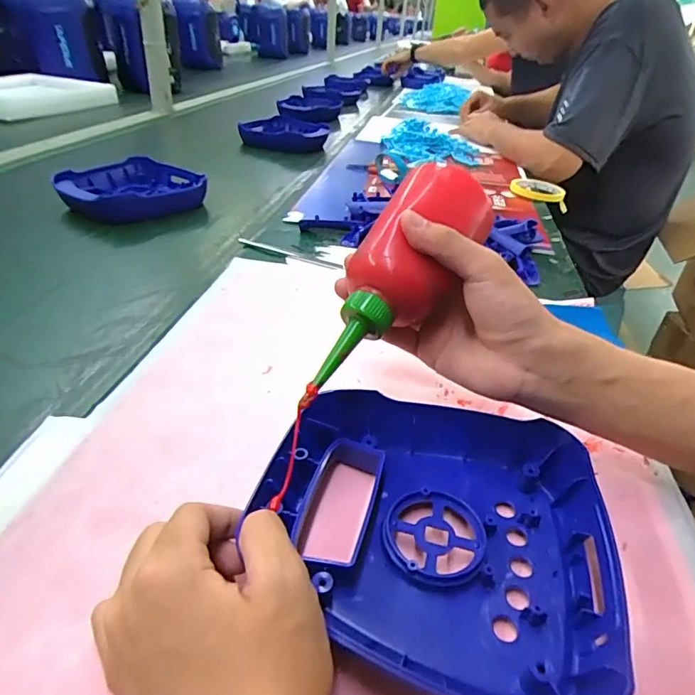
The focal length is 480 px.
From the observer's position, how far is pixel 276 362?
1.318ft

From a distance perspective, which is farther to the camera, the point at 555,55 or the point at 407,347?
the point at 555,55

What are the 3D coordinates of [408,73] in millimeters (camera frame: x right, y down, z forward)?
(270, -1218, 2121)

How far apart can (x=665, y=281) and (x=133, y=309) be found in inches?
75.82

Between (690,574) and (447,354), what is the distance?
0.18 m

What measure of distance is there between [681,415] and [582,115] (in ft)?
2.73

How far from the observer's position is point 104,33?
5.210 ft

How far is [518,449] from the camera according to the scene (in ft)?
1.02

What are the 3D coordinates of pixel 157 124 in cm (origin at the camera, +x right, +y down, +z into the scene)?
(-47.9, -56.4, 120.3)

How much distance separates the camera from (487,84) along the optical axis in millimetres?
2364

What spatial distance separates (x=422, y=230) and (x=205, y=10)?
2.54 m

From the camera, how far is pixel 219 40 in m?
2.33

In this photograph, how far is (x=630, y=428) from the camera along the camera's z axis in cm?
28.3

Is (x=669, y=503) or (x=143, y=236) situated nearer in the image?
(x=669, y=503)

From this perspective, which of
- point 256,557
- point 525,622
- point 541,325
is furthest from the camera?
point 541,325

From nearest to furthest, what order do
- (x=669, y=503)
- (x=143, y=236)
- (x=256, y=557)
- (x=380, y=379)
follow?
1. (x=256, y=557)
2. (x=669, y=503)
3. (x=380, y=379)
4. (x=143, y=236)

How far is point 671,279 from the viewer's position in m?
1.78

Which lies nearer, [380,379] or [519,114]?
[380,379]

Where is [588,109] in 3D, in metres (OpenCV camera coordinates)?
(0.455, -0.451, 0.902)

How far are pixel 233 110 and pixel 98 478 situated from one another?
161.6cm

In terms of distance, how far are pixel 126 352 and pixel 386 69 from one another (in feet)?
6.95

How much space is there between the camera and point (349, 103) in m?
1.54

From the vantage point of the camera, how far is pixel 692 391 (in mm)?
280
